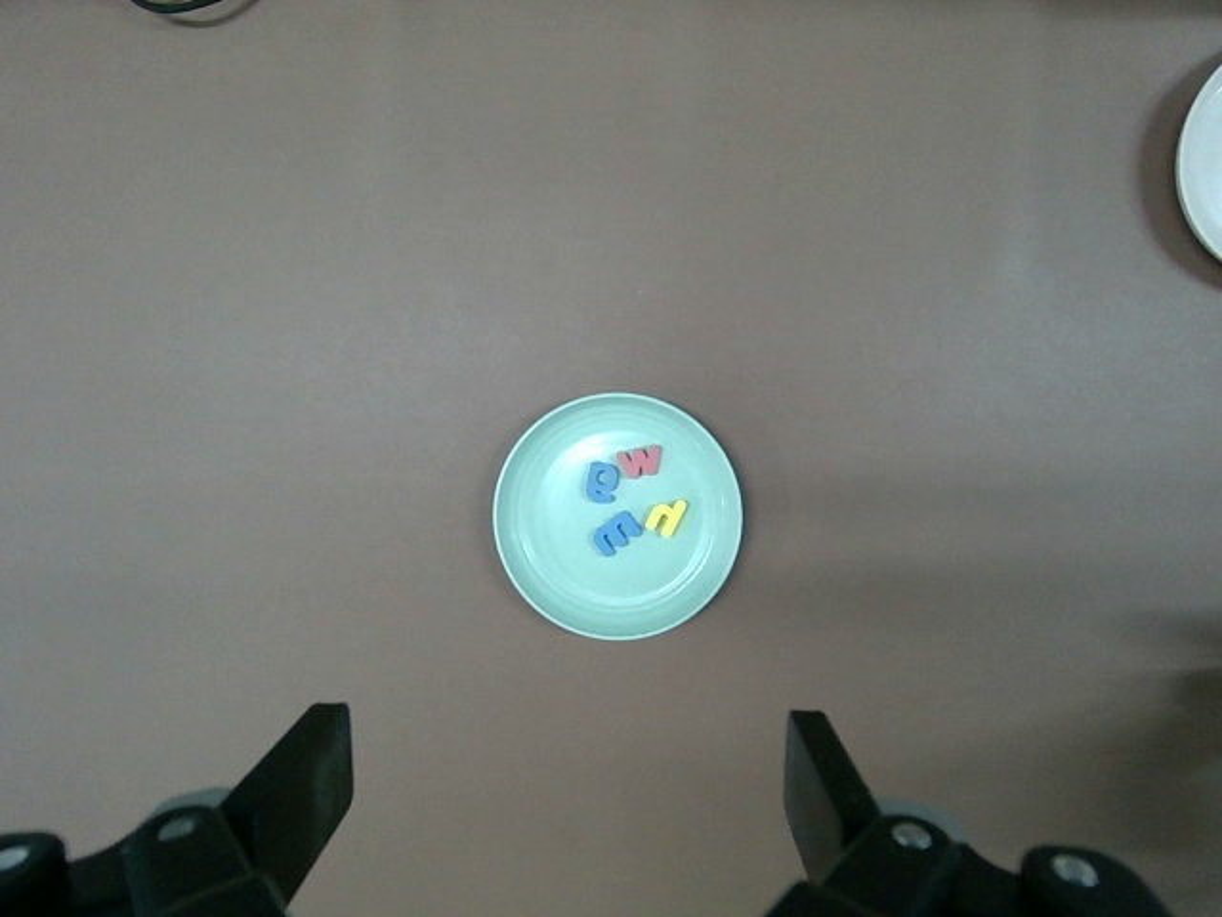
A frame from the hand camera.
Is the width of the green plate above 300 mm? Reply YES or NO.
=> NO
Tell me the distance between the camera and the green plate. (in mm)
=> about 615 mm
